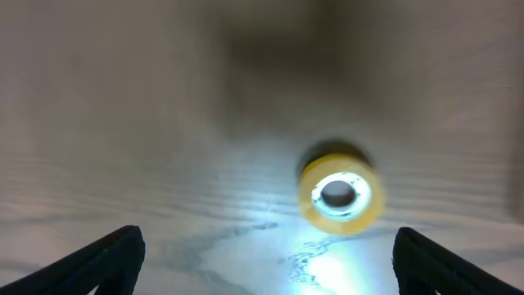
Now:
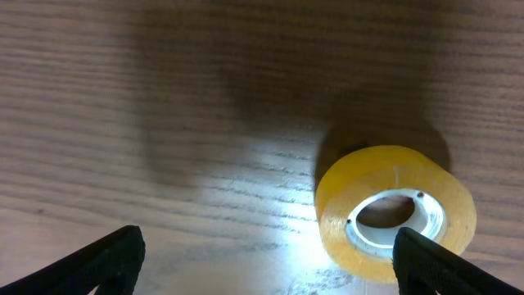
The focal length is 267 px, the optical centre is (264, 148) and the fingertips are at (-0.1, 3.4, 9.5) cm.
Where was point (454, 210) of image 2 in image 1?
[376, 190]
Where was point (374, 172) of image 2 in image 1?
[330, 163]
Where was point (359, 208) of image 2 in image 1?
[322, 186]
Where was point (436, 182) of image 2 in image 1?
[364, 172]
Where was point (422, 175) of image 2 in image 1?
[358, 167]
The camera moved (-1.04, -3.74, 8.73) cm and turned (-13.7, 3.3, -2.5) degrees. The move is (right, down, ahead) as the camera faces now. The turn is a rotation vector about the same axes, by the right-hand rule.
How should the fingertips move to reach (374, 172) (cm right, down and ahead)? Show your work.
Match in image 1: (330, 163)
Lens distortion: small
Corrected for the turn = (330, 163) rotated by (13.7, -3.3, 2.5) degrees = (315, 101)
Disparity in y = 101 - 172 = -71 px
Pixels from centre = 101 - 148 = -47 px
Depth = (focal length · move down - pixels from centre · move ahead) / disparity = (267 · (-3.74) - (-47) · 8.73) / (-71) = (-998.58 - (-410.31)) / (-71) = -588.27 / (-71) = 8.3 cm
Right of the camera = (x - centre x) · depth / focal length = (374 - 264) · 8.3 / 267 = 3.4 cm
Down from the camera = (y - centre y) · depth / focal length = (172 - 148) · 8.3 / 267 = 0.7 cm
Offset = (right, down, depth) - fingertips = (3.4, 0.7, 8.3) - (-0.1, 3.4, 9.5) = (3.5, -2.7, -1.2) cm
Would the fingertips close on that exact spot? no
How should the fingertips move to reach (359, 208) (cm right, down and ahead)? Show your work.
Match in image 1: (322, 186)
Lens distortion: small
Corrected for the turn = (322, 186) rotated by (13.7, -3.3, 2.5) degrees = (305, 124)
Disparity in y = 124 - 208 = -84 px
Pixels from centre = 124 - 148 = -24 px
Depth = (focal length · move down - pixels from centre · move ahead) / disparity = (267 · (-3.74) - (-24) · 8.73) / (-84) = (-998.58 - (-209.52)) / (-84) = -789.06 / (-84) = 9.4 cm
Right of the camera = (x - centre x) · depth / focal length = (359 - 264) · 9.4 / 267 = 3.3 cm
Down from the camera = (y - centre y) · depth / focal length = (208 - 148) · 9.4 / 267 = 2.1 cm
Offset = (right, down, depth) - fingertips = (3.3, 2.1, 9.4) - (-0.1, 3.4, 9.5) = (3.4, -1.3, -0.1) cm
Would the fingertips close on that exact spot? maybe
